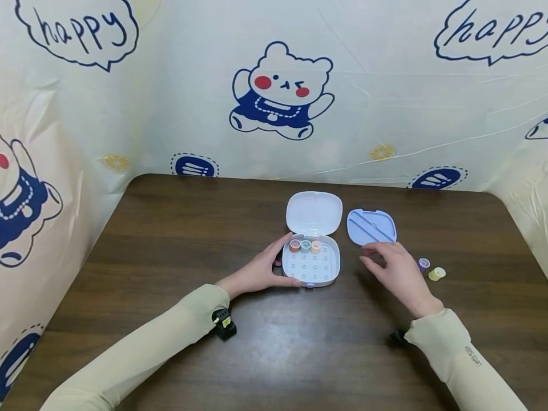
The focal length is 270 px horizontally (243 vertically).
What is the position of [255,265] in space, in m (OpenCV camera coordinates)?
(-0.034, 0.126, 0.507)

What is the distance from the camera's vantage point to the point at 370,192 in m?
0.755

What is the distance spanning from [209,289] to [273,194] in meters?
0.349

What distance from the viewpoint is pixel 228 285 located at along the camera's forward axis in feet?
1.552

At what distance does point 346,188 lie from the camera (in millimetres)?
756

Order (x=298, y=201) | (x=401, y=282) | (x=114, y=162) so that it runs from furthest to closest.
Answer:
(x=114, y=162)
(x=298, y=201)
(x=401, y=282)

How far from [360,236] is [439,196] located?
32.7cm

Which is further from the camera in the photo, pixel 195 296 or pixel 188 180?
pixel 188 180

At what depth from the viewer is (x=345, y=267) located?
590 mm

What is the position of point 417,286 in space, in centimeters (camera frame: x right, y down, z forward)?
(23.1, 14.5, 41.6)

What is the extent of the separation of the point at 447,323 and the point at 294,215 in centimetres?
33.6

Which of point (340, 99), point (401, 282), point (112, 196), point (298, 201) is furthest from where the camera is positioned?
point (112, 196)

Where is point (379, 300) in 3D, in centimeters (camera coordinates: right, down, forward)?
(21.5, 21.5, 53.1)

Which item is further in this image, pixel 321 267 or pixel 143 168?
pixel 143 168

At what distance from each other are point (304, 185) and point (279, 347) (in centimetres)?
45.7

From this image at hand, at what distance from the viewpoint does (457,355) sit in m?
0.368

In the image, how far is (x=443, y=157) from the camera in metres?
0.603

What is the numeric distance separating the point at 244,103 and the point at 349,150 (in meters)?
0.258

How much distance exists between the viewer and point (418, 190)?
29.84 inches

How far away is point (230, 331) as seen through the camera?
0.490 metres

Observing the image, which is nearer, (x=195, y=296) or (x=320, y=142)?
(x=195, y=296)

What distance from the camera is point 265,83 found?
478 millimetres

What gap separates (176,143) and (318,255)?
1.464 ft
